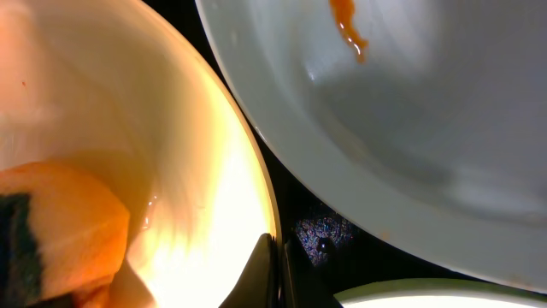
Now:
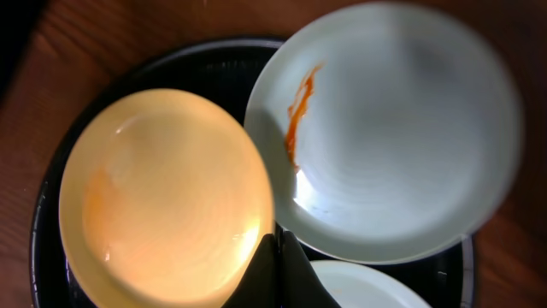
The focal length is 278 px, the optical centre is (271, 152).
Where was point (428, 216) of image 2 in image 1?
out of view
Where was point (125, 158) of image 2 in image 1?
out of view
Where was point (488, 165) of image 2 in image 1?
out of view
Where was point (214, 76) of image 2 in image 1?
out of view
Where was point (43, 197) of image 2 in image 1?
out of view
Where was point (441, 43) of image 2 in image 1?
out of view
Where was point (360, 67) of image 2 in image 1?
out of view
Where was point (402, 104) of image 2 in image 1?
out of view
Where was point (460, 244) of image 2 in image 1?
out of view
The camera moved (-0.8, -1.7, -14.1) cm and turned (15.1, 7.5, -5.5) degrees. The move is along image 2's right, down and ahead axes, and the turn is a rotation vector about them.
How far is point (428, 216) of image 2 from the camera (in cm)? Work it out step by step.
In image 1: out of view, so can't triangulate
Depth ~ 20.4 cm
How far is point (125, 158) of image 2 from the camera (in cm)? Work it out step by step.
In image 1: out of view, so can't triangulate
Depth ~ 22.5 cm
